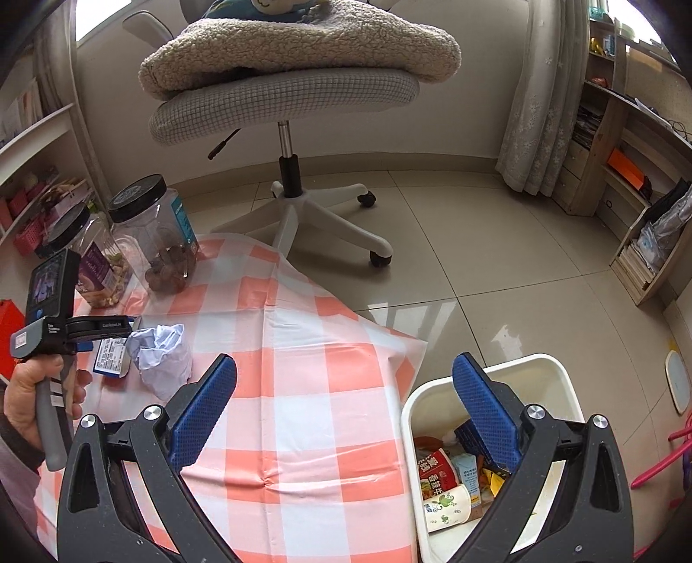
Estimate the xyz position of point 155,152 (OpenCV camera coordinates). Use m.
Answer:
(-0.880, -0.600, 0.882)

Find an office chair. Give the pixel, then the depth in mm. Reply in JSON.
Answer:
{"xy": [299, 108], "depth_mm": 318}

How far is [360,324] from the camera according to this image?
0.330m

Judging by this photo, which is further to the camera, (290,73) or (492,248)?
(492,248)

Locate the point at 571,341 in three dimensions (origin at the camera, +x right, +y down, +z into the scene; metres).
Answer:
(0.634, 0.166, 0.538)

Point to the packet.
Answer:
(110,357)

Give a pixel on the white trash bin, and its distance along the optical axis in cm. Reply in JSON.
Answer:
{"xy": [558, 372], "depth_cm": 24.0}

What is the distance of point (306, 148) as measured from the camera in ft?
3.476

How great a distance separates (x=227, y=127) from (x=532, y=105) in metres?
1.119

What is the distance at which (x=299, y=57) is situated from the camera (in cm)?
27.5

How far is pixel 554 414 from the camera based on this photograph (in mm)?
236

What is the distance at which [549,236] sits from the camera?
2.783ft

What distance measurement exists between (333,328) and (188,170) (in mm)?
1155

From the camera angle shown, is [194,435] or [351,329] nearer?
[194,435]

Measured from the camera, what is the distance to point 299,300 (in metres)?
0.346

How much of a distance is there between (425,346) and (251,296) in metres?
0.260

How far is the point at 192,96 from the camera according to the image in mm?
265

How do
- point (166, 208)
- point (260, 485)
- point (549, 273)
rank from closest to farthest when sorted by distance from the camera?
point (260, 485)
point (166, 208)
point (549, 273)

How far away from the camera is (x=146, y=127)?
782 mm

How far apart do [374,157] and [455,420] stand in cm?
109.5
